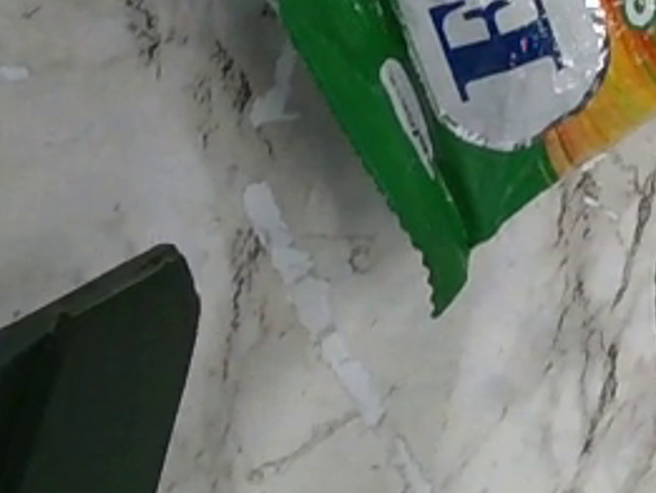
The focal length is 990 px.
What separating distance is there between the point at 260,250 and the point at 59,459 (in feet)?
0.296

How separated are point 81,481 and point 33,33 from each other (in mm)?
81

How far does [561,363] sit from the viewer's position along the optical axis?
0.767ft

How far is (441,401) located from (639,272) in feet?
0.189

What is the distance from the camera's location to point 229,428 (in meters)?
0.206

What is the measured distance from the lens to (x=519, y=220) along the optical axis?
0.701 feet

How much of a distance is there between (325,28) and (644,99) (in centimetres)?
6.2

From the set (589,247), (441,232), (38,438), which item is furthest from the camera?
(589,247)

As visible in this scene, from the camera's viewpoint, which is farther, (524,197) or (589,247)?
(589,247)

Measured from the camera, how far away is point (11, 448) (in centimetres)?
9.7

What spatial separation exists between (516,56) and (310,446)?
0.096 metres

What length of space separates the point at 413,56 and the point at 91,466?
0.087m

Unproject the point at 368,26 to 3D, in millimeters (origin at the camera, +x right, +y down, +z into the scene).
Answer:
(7, -37, 162)

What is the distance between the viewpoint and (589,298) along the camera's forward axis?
0.755 ft

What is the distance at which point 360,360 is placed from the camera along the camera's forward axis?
21.2 centimetres

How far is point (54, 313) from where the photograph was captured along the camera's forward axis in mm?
119

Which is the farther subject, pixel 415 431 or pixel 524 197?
pixel 415 431

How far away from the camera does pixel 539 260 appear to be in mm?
220

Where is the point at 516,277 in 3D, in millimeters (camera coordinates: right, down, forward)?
(42, 7, 219)

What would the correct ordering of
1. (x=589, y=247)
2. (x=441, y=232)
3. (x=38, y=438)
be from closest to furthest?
(x=38, y=438)
(x=441, y=232)
(x=589, y=247)

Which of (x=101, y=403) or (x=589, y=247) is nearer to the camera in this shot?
(x=101, y=403)

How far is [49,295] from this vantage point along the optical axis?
0.182m

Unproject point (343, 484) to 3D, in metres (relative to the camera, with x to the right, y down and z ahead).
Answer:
(0.004, 0.051, 0.222)
